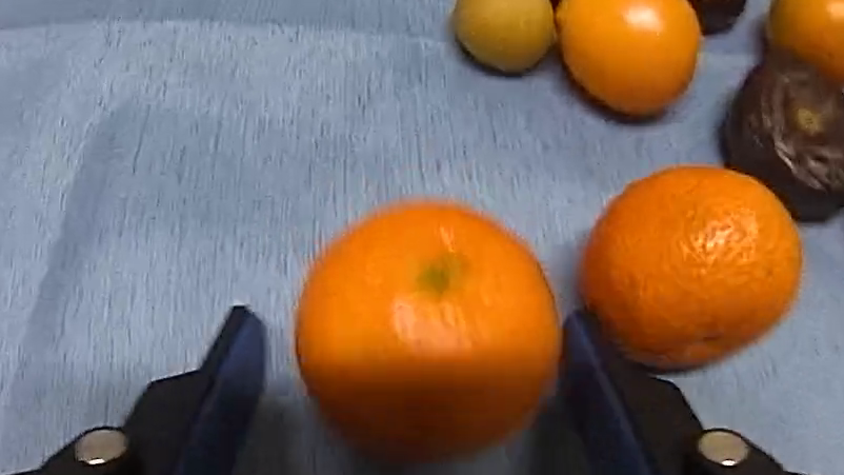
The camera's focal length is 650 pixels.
A gripper starting at the camera moves straight at a fixed speed. Which of the orange seen at x=429, y=332 or the yellow-green fruit seen at x=505, y=18 takes more time to reach?
The yellow-green fruit.
If a lamp at the camera lit two equally pale objects, which would get more light, the yellow-green fruit seen at x=505, y=18 or the orange seen at x=429, y=332?
The orange.
